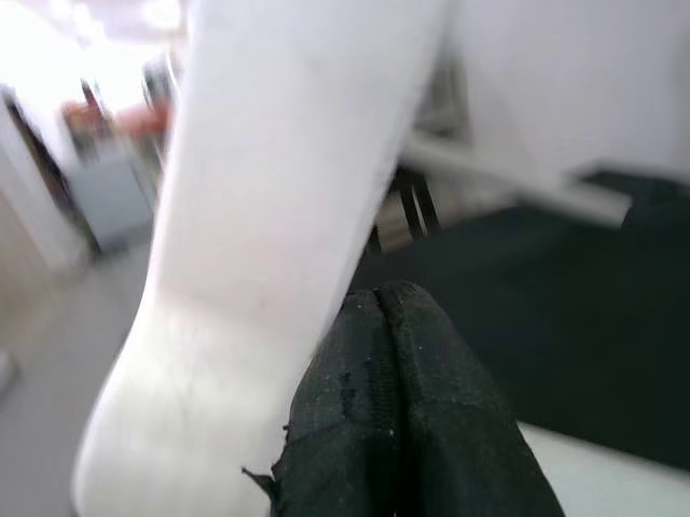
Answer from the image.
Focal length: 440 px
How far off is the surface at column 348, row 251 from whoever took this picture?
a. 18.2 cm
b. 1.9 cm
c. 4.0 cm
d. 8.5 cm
d
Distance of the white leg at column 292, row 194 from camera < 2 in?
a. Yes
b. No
b
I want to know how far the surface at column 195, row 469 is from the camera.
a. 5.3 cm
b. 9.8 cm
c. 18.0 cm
b
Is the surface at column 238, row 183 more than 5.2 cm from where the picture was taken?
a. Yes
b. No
a
